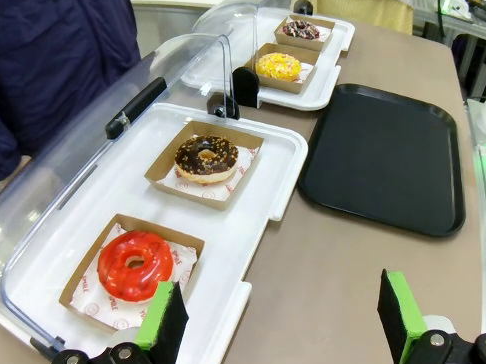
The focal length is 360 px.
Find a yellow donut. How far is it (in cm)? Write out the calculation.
Position in the image: (275, 65)
Endpoints: (257, 62), (300, 70)
Apparent span = √((300 - 257)² + (70 - 62)²) = 44 px
True span ≈ 8.8 cm
Distance = focal length · true span / apparent span = 360 · 8.8 / 44 = 72.0 cm
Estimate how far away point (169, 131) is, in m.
0.617
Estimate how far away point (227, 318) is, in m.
0.365
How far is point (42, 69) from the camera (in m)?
0.553
